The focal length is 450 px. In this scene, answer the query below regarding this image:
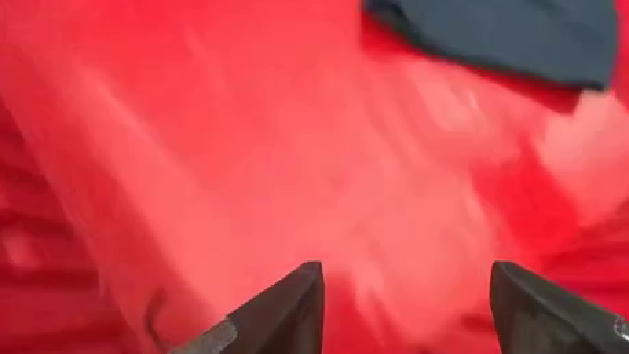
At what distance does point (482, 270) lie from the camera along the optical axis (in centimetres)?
23.8

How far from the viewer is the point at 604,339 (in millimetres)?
60

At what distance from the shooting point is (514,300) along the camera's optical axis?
0.280 feet

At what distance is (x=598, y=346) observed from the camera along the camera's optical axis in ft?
0.192

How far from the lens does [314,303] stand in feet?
0.296

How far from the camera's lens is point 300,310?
3.19 inches

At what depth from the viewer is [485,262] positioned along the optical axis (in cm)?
24.0

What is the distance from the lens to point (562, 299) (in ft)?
0.249

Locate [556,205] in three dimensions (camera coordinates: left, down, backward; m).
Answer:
(-0.143, 0.017, -0.248)

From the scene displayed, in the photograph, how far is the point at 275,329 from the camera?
2.78 inches
